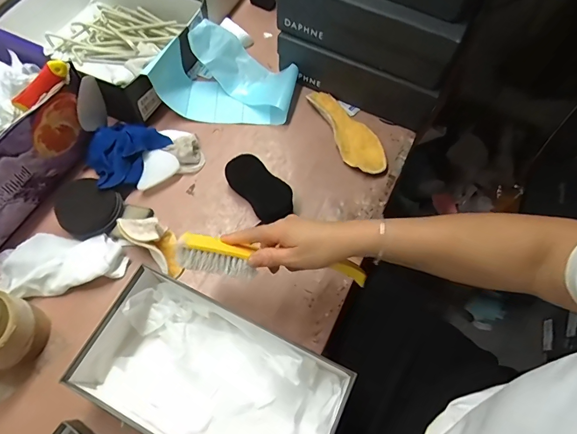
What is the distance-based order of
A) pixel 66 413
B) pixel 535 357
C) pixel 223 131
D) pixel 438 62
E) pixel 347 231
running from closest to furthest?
pixel 347 231, pixel 66 413, pixel 438 62, pixel 223 131, pixel 535 357

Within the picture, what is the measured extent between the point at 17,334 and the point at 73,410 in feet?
0.399

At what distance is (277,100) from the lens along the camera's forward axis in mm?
660

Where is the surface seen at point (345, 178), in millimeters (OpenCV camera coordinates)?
(98, -65, 631)

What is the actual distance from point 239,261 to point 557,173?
44.05 inches

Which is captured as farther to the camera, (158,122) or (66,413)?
(158,122)

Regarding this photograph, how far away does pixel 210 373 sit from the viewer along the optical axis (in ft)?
1.570

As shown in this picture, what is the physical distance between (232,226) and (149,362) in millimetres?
223

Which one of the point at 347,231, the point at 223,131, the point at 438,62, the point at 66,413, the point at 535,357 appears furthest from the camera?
the point at 535,357

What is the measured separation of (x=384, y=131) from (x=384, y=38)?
0.543 ft

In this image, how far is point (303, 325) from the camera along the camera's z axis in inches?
20.81

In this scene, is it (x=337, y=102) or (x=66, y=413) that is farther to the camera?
(x=337, y=102)

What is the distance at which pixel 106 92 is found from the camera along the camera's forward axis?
0.602 metres

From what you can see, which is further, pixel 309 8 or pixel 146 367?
pixel 309 8

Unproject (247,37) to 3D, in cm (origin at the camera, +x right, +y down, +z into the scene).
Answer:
(-8.1, -35.3, 72.6)

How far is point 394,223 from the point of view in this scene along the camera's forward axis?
410 millimetres

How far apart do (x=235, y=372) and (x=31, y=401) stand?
262 millimetres

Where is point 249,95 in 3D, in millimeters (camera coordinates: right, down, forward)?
(-75, -229, 699)

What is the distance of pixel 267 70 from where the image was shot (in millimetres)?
727

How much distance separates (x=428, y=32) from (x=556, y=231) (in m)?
0.336

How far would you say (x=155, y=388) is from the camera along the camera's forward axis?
0.464m

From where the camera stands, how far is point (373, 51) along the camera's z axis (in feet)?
1.948

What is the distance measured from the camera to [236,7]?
0.805m
